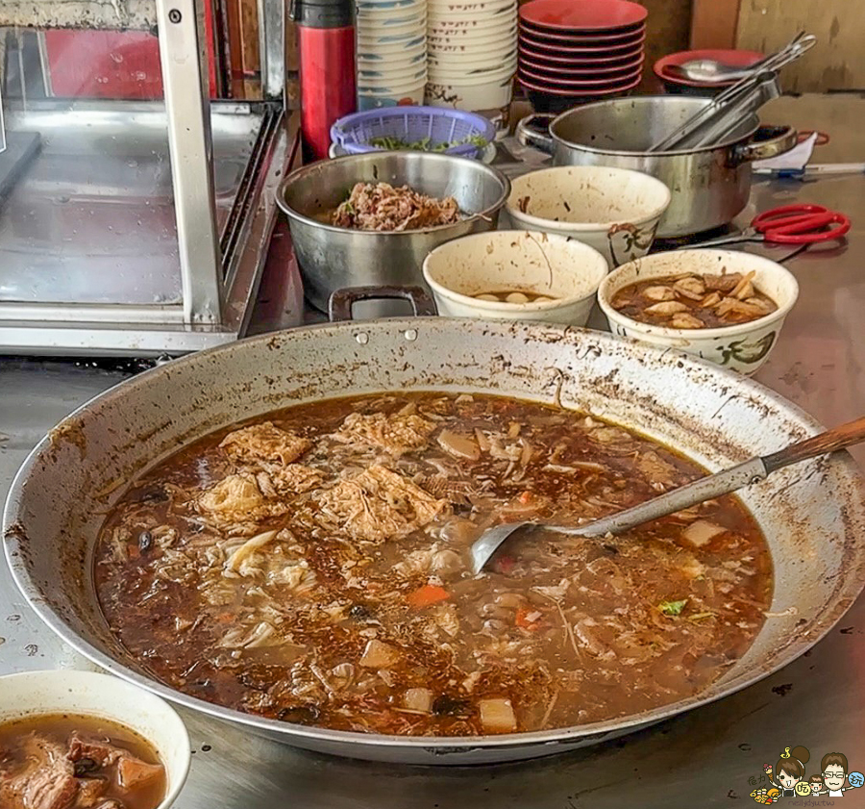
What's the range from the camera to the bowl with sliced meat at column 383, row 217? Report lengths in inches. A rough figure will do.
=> 61 in
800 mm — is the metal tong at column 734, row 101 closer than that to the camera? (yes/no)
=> No
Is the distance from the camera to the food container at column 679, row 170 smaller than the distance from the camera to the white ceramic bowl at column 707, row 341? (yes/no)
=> No
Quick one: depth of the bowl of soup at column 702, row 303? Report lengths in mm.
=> 1440 mm
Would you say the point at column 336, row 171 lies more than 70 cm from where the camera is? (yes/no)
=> Yes
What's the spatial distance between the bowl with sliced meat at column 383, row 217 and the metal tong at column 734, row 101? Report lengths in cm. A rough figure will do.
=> 41 cm
